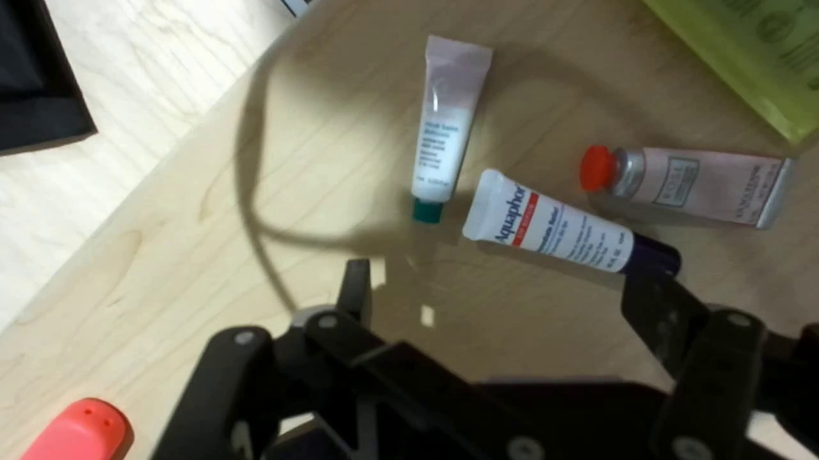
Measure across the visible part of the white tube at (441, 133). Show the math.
Real size ≈ 7.1 cm
Edges: (422, 222), (461, 41)
Size in the image = sqrt((461 - 422)^2 + (222 - 41)^2) = 185 px
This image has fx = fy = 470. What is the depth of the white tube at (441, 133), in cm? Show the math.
Depth = focal length * real size / size in the image = 470 * 7.1 / 185 = 18.0 cm
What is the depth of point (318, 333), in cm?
11.0
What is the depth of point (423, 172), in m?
0.187
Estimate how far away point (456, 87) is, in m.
0.176
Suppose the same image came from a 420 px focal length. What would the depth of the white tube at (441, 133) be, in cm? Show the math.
Depth = focal length * real size / size in the image = 420 * 7.1 / 185 = 16.1 cm
